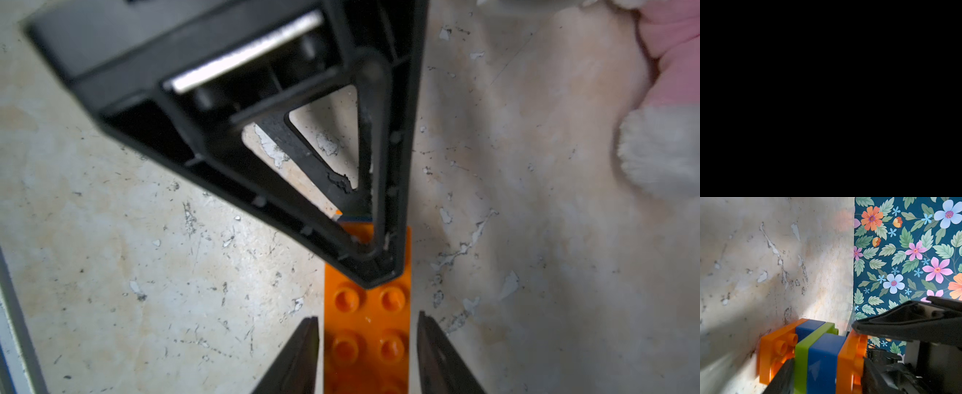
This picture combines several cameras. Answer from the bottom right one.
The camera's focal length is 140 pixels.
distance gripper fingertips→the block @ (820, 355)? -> I'd put it at 1.5 cm.
